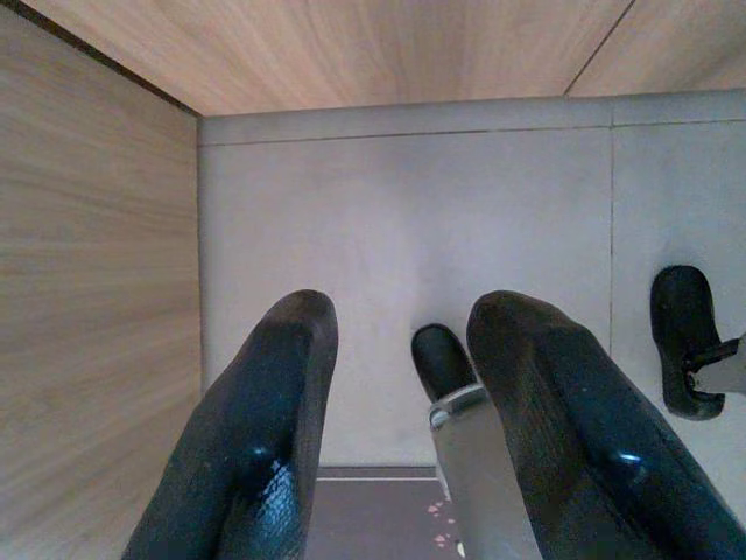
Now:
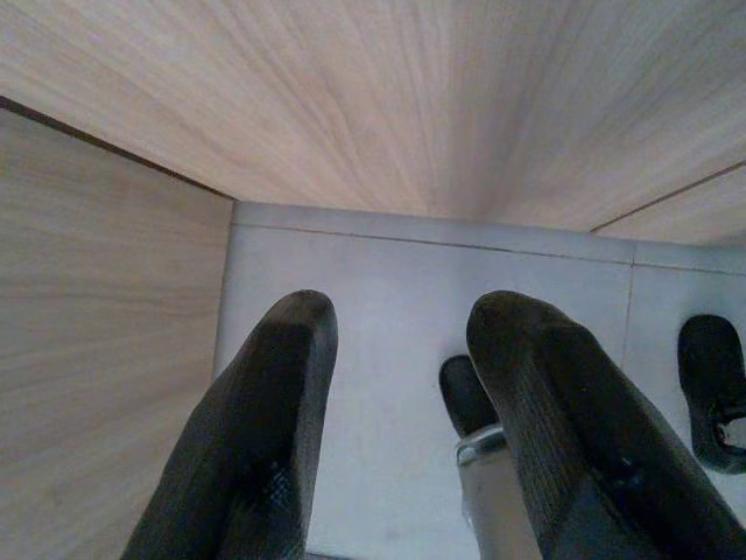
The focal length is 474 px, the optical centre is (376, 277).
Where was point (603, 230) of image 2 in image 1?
[577, 85]
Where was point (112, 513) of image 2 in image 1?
[114, 428]
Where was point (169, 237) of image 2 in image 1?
[132, 143]
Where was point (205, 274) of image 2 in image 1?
[178, 193]
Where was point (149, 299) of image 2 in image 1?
[120, 206]
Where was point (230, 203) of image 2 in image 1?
[193, 120]
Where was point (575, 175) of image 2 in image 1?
out of view
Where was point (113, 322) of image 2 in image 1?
[84, 224]
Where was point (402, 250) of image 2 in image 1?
[377, 146]
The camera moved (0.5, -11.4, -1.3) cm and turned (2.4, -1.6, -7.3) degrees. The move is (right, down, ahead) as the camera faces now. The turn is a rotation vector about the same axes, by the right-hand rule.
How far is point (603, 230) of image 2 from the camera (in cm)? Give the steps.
Match in image 1: (577, 85)
Lens distortion: small
Without the rotation = (577, 85) rotated by (-2.4, 1.6, 7.3) degrees = (611, 133)
Disparity in y = 133 - 230 = -97 px
Pixels from centre = 133 - 277 = -144 px
Depth = (focal length × move down - pixels from centre × move ahead) / disparity = (474 × (-11.4) - (-144) × (-1.3)) / (-97) = (-5403.6 - 187.2) / (-97) = -5590.8 / (-97) = 57.6 cm
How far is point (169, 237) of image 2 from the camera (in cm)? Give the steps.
Match in image 1: (132, 143)
Lens distortion: small
Without the rotation = (132, 143) rotated by (-2.4, 1.6, 7.3) degrees = (168, 138)
Disparity in y = 138 - 237 = -99 px
Pixels from centre = 138 - 277 = -139 px
Depth = (focal length × move down - pixels from centre × move ahead) / disparity = (474 × (-11.4) - (-139) × (-1.3)) / (-99) = (-5403.6 - 180.7) / (-99) = -5584.3 / (-99) = 56.4 cm
